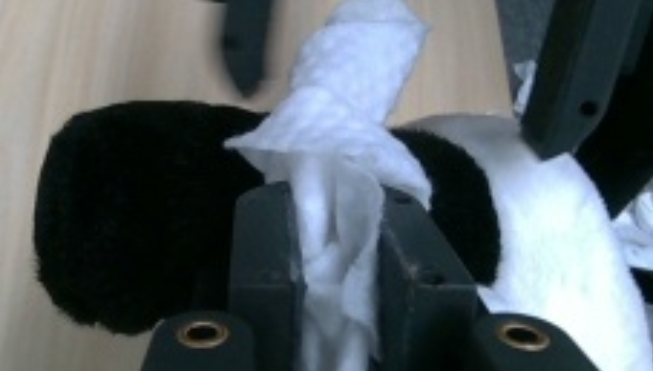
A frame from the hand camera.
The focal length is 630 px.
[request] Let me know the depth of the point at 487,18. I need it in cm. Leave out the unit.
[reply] 35.0
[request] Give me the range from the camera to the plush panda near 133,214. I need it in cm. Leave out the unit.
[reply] 10.3
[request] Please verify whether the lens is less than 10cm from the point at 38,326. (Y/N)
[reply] N.
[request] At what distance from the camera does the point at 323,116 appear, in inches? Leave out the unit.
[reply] 3.6
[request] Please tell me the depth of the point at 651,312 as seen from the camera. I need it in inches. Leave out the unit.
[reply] 17.0
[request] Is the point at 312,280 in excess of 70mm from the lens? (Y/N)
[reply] Y.
